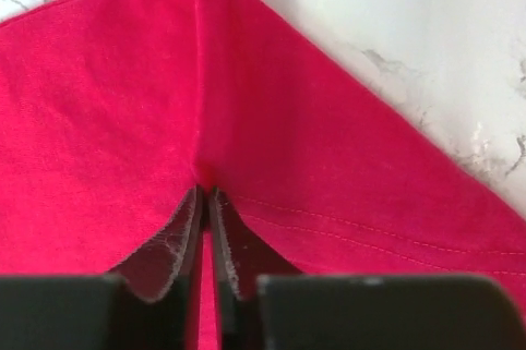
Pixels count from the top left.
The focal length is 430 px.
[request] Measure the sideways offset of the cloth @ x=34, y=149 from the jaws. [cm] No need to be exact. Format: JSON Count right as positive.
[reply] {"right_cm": -6}
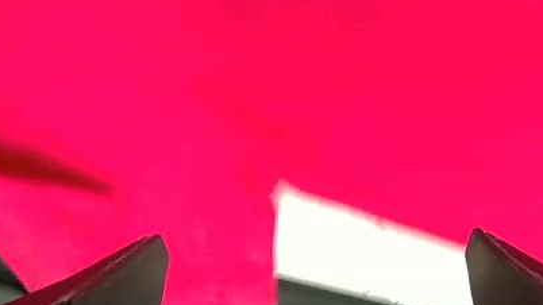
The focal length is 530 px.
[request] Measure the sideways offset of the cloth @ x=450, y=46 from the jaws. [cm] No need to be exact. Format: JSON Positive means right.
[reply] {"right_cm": 6}
